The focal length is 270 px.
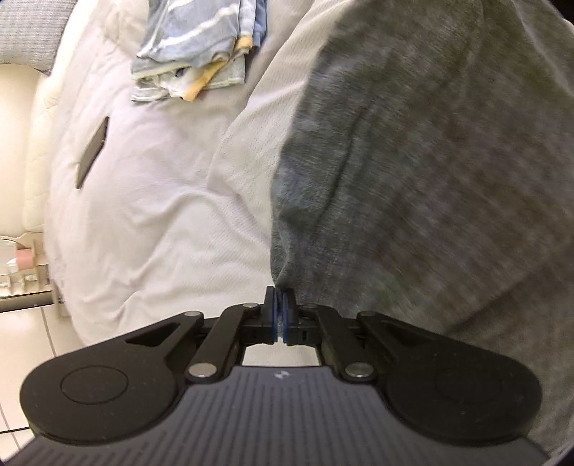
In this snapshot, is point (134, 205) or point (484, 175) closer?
point (484, 175)

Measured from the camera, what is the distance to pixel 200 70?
254 millimetres

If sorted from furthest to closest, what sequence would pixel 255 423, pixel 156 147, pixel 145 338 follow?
pixel 156 147 → pixel 145 338 → pixel 255 423

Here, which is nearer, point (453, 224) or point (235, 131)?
point (453, 224)

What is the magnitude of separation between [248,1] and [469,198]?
0.263 m

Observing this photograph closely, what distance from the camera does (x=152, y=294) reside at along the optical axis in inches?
14.86

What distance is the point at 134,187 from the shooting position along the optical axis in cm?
32.8

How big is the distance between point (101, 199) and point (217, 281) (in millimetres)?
248

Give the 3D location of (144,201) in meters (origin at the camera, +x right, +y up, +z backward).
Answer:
(-0.186, 0.038, -0.329)

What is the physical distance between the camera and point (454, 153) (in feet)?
0.408

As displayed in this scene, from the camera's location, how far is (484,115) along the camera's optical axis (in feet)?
0.351

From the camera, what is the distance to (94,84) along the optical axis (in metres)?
0.429

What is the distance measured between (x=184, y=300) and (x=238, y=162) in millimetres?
196

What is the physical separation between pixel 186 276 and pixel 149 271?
0.307 ft

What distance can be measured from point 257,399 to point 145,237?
357 mm

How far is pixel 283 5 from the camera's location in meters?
0.214

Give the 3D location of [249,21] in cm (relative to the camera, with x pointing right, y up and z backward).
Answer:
(-3.2, 21.3, -21.1)

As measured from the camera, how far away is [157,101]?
0.998 feet

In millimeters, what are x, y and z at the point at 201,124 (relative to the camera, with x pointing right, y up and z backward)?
(-93, 123, -286)

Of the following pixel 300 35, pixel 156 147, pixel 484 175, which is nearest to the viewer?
pixel 484 175

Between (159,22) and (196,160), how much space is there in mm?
230

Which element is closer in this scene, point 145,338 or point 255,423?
point 255,423

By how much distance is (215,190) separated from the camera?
0.947 feet
